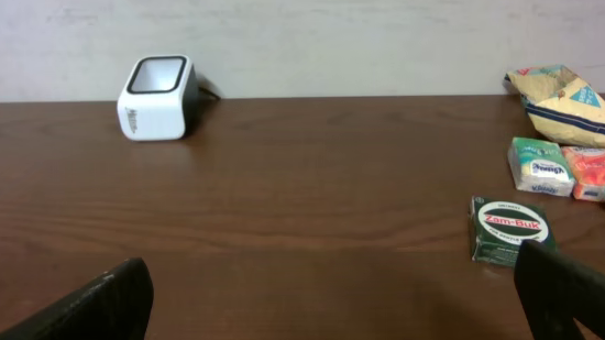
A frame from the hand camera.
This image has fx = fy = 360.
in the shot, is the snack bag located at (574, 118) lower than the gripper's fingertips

No.

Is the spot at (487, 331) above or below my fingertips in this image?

The spot at (487, 331) appears below the fingertips in the image.

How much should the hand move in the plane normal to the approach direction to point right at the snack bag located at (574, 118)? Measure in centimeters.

Shift 28.5 centimeters right and 6.2 centimeters down.

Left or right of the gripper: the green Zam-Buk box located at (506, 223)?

I'm going with right.

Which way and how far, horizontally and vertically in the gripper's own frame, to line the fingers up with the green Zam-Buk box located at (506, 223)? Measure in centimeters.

Shift 15.8 centimeters right and 11.4 centimeters down.

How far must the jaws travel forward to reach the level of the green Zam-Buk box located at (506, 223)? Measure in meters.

It's 0.184 meters.

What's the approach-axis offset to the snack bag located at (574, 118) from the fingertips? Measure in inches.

12.3 inches in the pointing direction.

